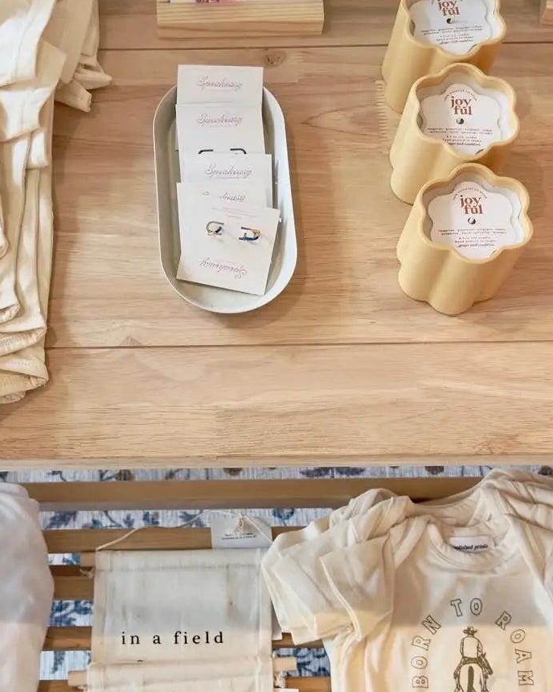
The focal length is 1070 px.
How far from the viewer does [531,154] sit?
102 centimetres

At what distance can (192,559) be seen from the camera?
1169 mm

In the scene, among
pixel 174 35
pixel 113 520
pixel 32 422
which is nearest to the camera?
pixel 32 422

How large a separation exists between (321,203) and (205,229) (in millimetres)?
113

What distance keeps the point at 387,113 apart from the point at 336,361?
0.84ft

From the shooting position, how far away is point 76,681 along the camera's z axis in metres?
1.10

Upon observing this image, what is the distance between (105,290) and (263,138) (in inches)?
8.0

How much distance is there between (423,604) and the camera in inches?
44.2

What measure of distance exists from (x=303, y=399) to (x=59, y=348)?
212mm

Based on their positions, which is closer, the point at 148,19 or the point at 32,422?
the point at 32,422

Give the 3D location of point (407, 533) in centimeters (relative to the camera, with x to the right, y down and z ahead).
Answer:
(14, 20, 114)

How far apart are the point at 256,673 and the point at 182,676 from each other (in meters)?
0.08

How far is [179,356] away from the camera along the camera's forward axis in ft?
2.99

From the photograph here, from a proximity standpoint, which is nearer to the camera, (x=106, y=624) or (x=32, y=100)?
(x=32, y=100)

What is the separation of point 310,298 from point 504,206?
0.58 ft

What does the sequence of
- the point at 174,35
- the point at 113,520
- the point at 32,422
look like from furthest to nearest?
the point at 113,520, the point at 174,35, the point at 32,422

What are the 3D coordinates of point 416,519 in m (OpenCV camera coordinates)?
(0.14, 0.18, 1.14)

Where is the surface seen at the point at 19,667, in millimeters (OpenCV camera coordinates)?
(-256, 320, 1047)

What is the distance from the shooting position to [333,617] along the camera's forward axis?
1.07 metres

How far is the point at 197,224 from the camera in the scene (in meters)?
0.93

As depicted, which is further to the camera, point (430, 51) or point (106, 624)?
point (106, 624)

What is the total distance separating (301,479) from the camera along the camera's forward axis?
123 cm

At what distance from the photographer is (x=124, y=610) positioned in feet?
3.73
